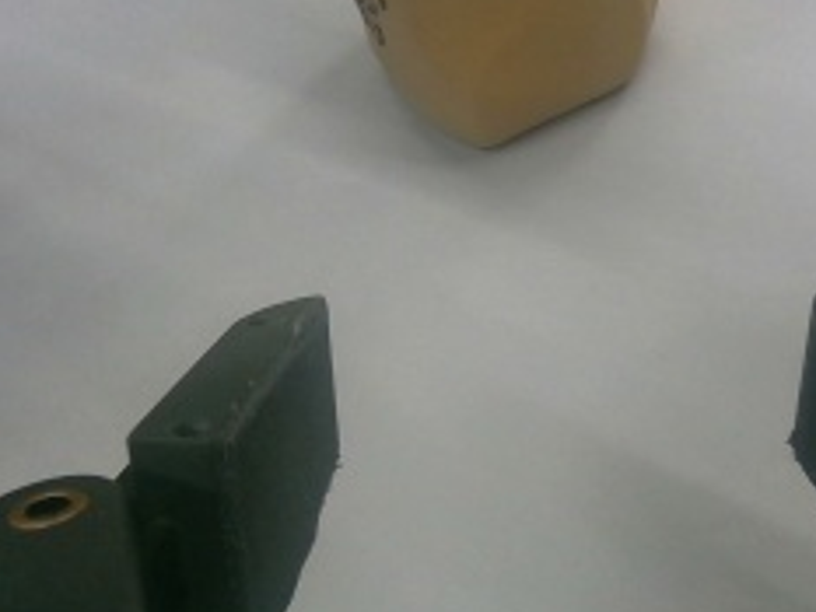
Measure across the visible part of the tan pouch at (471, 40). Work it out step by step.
True size ≈ 6.3 cm
Edges: (372, 40), (642, 40)
Size in pixels = 642 − 372 = 270 px
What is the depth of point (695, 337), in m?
0.152
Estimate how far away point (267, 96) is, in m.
0.218
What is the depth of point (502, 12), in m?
0.156
